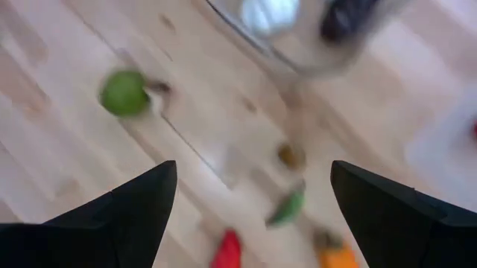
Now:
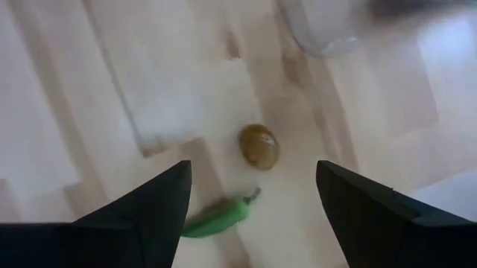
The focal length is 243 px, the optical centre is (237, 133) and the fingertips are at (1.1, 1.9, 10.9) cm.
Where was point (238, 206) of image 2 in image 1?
[297, 198]
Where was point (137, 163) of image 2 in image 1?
[229, 195]
